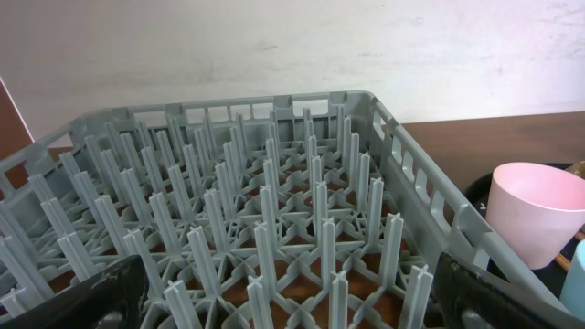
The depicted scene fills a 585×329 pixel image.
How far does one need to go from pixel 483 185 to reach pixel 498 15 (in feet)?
1.15

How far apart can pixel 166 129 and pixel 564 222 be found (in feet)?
1.81

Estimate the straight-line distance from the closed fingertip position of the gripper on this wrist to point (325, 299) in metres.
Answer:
0.19

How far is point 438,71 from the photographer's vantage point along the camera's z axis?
0.58 m

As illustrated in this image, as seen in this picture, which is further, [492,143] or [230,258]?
[492,143]

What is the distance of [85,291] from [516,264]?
0.710 feet

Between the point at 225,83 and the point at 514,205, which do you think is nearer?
the point at 514,205

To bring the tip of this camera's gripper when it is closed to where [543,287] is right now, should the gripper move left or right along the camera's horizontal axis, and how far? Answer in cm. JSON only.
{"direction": "right", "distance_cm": 14.2}

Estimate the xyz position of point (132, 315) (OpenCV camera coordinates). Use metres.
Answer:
(-0.047, 0.044, 0.087)

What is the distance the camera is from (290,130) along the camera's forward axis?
1.764 ft

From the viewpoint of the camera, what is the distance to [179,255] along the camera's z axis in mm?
314

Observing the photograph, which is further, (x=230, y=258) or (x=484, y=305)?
(x=230, y=258)

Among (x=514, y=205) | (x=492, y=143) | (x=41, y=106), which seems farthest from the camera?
(x=41, y=106)

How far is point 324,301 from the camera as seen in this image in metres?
0.26

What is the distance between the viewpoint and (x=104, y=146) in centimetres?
51.6

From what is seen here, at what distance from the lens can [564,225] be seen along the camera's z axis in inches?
9.55

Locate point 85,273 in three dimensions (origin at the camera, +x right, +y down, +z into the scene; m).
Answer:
(-0.183, 0.095, 0.259)

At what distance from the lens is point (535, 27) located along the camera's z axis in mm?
540

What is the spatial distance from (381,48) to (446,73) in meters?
0.14

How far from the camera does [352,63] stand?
0.57 metres

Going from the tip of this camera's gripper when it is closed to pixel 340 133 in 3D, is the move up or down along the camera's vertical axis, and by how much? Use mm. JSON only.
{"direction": "up", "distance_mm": 87}

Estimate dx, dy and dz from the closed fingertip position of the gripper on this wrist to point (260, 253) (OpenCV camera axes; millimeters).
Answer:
(-26, 39, 150)

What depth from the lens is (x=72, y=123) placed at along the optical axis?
464 millimetres

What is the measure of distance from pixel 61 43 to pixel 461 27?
28.93 inches

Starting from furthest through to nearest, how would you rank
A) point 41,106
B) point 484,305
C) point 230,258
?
point 41,106
point 230,258
point 484,305

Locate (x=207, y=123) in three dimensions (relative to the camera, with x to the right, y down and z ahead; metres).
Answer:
(-0.150, -0.073, 0.523)

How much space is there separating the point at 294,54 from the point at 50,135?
1.344ft
